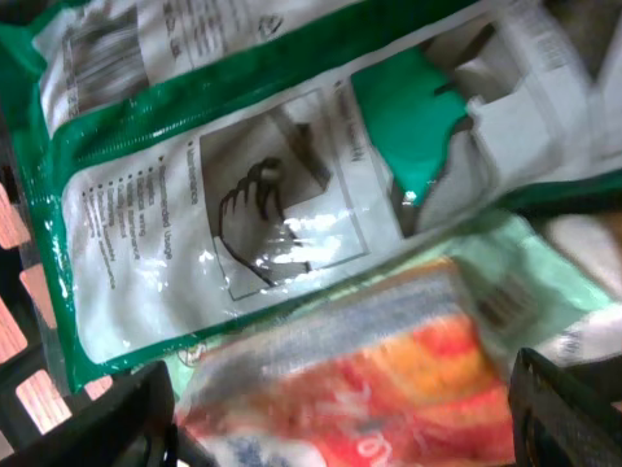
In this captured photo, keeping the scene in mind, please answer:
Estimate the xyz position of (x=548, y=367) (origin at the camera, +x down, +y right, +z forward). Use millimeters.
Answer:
(26, 46, 78)

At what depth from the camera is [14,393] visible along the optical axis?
0.151 meters

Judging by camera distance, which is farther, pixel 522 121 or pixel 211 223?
pixel 211 223

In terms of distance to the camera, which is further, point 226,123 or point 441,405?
point 226,123

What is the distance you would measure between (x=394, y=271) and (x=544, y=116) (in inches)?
2.07

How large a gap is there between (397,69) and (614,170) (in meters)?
0.060

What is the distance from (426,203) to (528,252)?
0.035 m

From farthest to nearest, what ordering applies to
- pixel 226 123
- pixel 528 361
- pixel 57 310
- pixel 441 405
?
pixel 57 310 → pixel 226 123 → pixel 441 405 → pixel 528 361

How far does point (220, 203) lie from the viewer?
121 mm

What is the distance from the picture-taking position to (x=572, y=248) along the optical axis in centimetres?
11.7

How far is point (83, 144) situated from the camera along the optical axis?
144 millimetres

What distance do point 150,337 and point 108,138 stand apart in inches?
2.62

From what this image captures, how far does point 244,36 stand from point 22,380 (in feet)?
0.467

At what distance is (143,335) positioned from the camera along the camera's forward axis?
0.128 metres

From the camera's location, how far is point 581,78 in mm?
96

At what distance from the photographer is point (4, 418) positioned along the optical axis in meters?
0.146

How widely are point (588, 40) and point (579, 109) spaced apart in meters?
0.017

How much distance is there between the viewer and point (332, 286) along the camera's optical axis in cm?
11.1

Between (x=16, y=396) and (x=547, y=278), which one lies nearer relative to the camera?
(x=547, y=278)

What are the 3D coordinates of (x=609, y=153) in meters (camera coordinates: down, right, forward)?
(-0.019, 0.070, 0.094)

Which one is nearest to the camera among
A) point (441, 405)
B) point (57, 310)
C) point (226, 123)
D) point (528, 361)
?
point (528, 361)

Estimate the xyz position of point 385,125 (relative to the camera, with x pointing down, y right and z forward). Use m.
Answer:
(-0.029, 0.020, 0.110)

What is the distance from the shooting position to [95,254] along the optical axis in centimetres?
13.5
